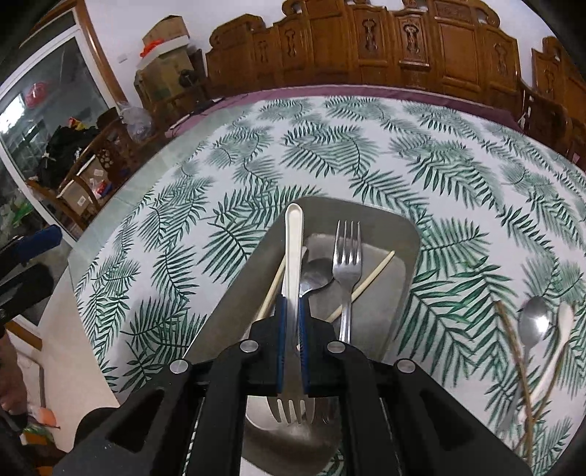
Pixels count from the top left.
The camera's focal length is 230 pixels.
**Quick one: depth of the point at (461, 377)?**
121 millimetres

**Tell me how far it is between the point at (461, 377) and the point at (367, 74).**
1288 millimetres

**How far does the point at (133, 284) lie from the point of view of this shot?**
277 millimetres

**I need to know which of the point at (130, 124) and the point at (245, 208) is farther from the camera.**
the point at (130, 124)

